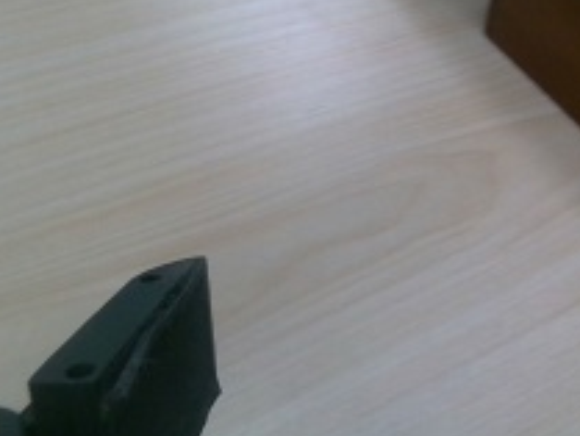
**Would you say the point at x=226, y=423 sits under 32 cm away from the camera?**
yes

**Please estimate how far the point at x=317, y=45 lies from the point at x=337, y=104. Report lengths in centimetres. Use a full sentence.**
The straight-line distance between the point at x=317, y=45 and the point at x=337, y=104 is 3.7 cm.

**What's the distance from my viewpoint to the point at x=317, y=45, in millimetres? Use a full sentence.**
The point at x=317, y=45 sits 250 mm from the camera.

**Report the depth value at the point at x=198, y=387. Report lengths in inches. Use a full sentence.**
From the lens, the point at x=198, y=387 is about 3.6 in away.

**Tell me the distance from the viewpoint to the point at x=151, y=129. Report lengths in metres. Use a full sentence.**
Looking through the camera, the point at x=151, y=129 is about 0.224 m away.

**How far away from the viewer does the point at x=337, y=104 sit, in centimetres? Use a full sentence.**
The point at x=337, y=104 appears at a camera distance of 22.7 cm.

